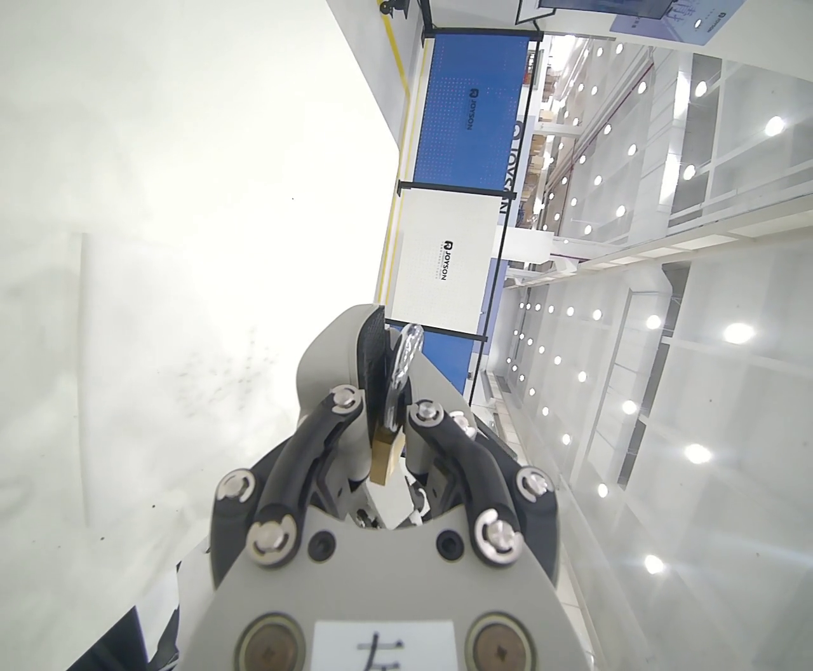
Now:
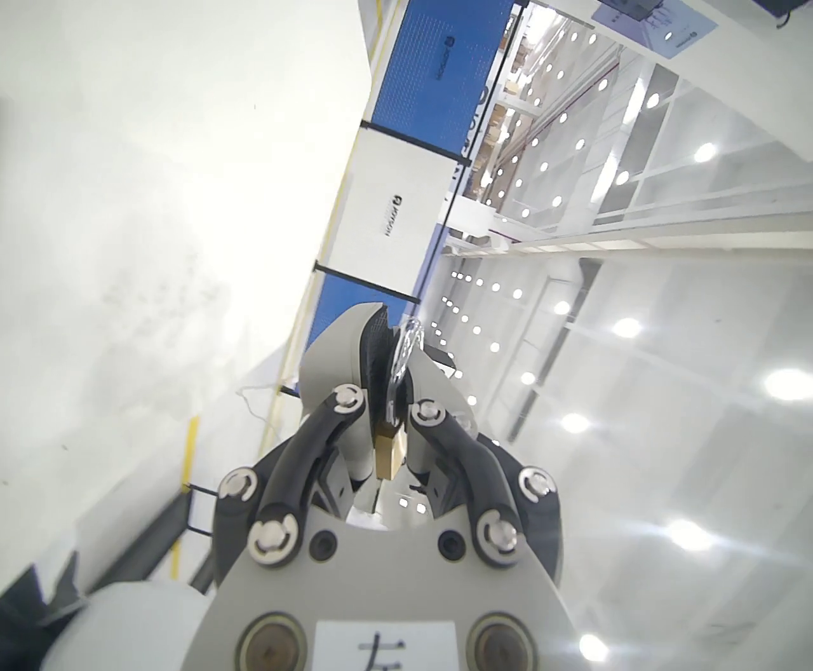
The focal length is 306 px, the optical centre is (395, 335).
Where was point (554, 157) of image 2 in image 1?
[607, 169]
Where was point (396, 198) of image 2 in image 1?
[447, 243]
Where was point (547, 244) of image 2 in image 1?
[620, 256]
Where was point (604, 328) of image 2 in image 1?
[710, 338]
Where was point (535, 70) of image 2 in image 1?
[566, 93]
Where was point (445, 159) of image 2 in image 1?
[489, 197]
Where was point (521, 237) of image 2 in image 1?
[588, 255]
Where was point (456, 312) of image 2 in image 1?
[531, 344]
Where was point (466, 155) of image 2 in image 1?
[510, 188]
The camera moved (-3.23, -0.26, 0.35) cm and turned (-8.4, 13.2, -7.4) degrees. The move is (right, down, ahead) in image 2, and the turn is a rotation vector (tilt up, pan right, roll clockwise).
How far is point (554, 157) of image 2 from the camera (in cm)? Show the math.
Match in image 1: (607, 169)
Lens distortion: too large to triangulate
Depth ≈ 558.2 cm
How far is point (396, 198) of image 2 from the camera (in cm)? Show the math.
Match in image 1: (447, 243)
Lens distortion: small
Without the rotation = (447, 243) rotated by (8.4, -13.2, 7.4) degrees = (392, 197)
Parallax in x = 392 − 396 = -4 px, too small to triangulate
Depth ≈ 275.2 cm
